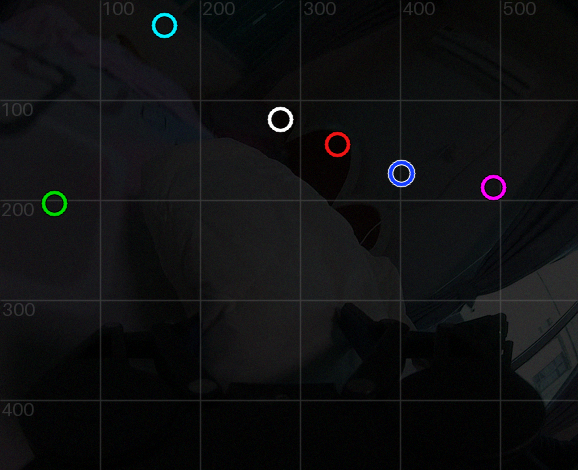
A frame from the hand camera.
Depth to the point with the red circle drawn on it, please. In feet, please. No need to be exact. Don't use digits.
Five feet
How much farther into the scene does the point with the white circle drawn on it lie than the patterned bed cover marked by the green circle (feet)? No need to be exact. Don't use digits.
Six feet
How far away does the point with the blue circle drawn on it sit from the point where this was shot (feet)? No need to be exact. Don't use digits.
Five feet
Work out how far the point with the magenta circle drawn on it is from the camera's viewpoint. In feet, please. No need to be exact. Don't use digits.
Three feet
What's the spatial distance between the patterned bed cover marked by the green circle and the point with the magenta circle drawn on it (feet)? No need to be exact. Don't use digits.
Five feet
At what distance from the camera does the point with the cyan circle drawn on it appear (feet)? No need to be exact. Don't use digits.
Four feet
